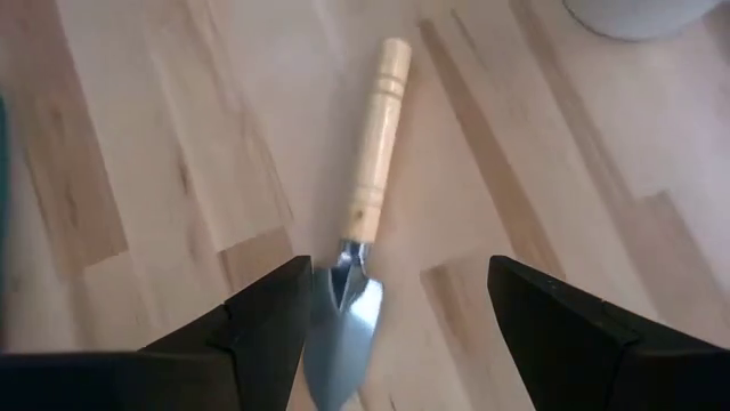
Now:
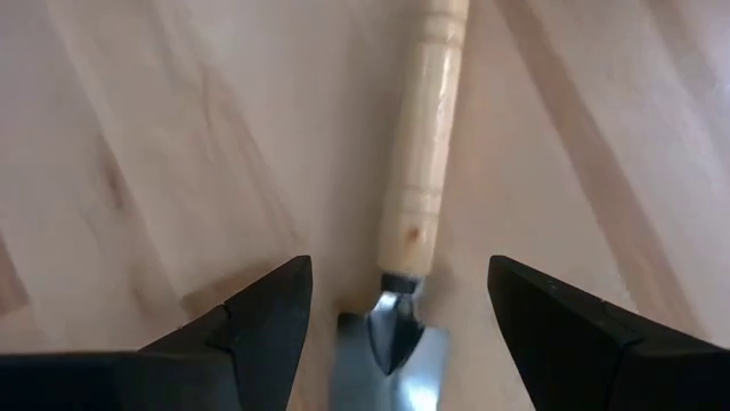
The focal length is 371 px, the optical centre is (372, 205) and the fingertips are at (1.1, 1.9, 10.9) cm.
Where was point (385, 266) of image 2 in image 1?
[342, 235]
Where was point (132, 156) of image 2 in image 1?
[196, 160]
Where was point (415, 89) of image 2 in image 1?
[367, 122]
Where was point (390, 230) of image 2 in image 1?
[346, 211]
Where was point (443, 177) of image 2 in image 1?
[385, 179]
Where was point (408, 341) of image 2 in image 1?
[357, 288]
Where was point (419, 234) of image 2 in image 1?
[363, 215]
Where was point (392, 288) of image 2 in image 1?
[346, 249]
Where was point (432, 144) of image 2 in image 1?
[376, 158]
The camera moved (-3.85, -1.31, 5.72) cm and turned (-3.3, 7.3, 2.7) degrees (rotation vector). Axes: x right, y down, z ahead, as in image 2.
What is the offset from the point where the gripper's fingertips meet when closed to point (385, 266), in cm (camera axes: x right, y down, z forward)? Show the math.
In image 1: (342, 235)
Lens distortion: small
Without the rotation = (342, 235) rotated by (3.3, -7.3, -2.7) degrees = (295, 216)
Shift in x = 295 - 385 = -90 px
Pixels from centre = 295 - 372 = -77 px
Depth = (focal length × move right - pixels from centre × move ahead) / shift = (371 × (-3.85) - (-77) × 5.72) / (-90) = (-1428.35 - (-440.44)) / (-90) = -987.91 / (-90) = 11.0 cm
Right of the camera = (x - centre x) × depth / focal length = (385 - 372) × 11.0 / 371 = 0.4 cm
Down from the camera = (y - centre y) × depth / focal length = (266 - 205) × 11.0 / 371 = 1.8 cm
Offset = (right, down, depth) - fingertips = (0.4, 1.8, 11.0) - (1.1, 1.9, 10.9) = (-0.7, -0.1, 0.1) cm
Between the fingers? yes
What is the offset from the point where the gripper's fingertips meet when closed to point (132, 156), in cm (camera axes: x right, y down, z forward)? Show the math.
In image 1: (196, 160)
Lens distortion: small, but the parallax is too slight for a reliable depth
Depth ≈ 12.0 cm
Right of the camera = (x - centre x) × depth / focal length = (132 - 372) × 12.0 / 371 = -7.8 cm
Down from the camera = (y - centre y) × depth / focal length = (156 - 205) × 12.0 / 371 = -1.6 cm
Offset = (right, down, depth) - fingertips = (-7.8, -1.6, 12.0) - (1.1, 1.9, 10.9) = (-8.9, -3.5, 1.1) cm
Between the fingers? no
